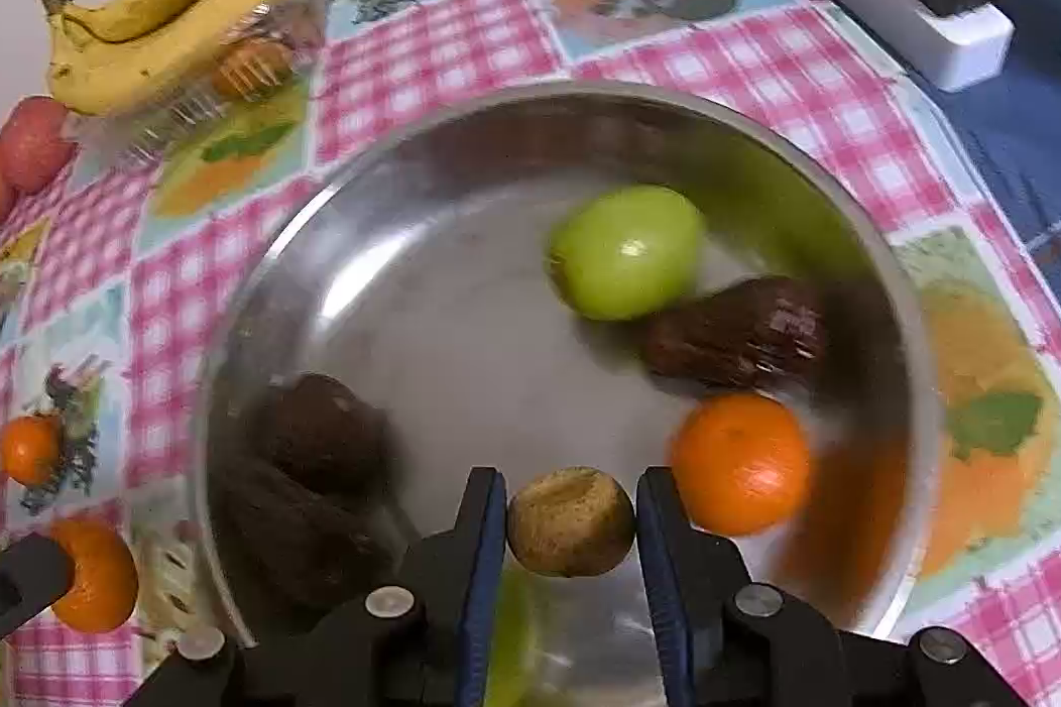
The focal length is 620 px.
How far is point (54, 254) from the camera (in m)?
0.307
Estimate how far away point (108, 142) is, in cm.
29.4
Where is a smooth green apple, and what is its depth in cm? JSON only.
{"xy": [626, 251], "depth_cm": 17.8}
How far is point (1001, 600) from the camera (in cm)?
13.7
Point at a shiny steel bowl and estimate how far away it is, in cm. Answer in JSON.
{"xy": [325, 259], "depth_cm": 22.2}
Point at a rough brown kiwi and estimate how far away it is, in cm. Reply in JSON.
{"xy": [571, 521], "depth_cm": 11.6}
